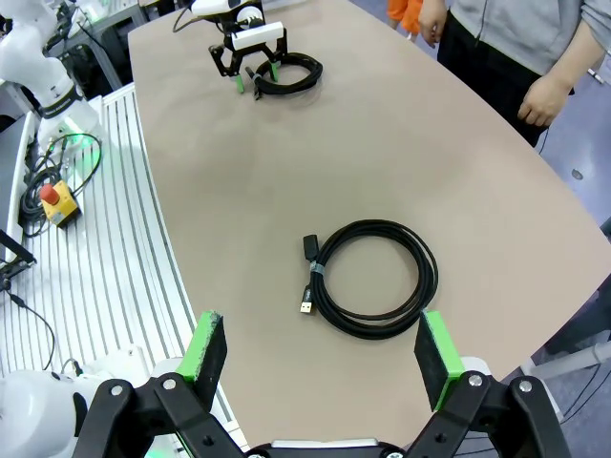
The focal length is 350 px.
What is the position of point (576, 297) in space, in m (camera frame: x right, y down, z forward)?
(0.380, 0.084, 0.375)

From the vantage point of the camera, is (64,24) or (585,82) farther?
(585,82)

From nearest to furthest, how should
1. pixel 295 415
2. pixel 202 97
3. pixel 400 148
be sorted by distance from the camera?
pixel 295 415
pixel 400 148
pixel 202 97

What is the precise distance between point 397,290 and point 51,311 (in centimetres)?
68.4

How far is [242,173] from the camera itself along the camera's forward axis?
0.510m

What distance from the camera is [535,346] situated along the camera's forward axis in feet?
1.161

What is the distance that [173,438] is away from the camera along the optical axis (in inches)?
17.85

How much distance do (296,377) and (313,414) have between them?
0.154 feet

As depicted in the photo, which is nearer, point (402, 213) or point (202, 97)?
point (402, 213)

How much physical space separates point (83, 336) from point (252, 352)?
40.9cm

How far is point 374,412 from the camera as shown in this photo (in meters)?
0.341

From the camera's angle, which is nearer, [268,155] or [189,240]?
[189,240]

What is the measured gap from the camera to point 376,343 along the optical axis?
0.379 meters

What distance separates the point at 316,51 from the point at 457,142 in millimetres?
362

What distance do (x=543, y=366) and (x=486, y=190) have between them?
964 mm

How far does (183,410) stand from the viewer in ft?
0.284

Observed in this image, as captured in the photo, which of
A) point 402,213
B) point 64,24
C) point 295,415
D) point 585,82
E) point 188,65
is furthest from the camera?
point 585,82

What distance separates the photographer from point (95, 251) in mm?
642

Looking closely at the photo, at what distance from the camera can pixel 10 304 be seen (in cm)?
59.4

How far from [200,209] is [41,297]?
18.97 inches

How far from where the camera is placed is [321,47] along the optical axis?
66.6 cm

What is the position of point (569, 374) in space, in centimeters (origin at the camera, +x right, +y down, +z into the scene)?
(109.0, 56.6, 104.6)

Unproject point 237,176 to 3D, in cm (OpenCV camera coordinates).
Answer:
(-10.3, -9.2, 50.8)
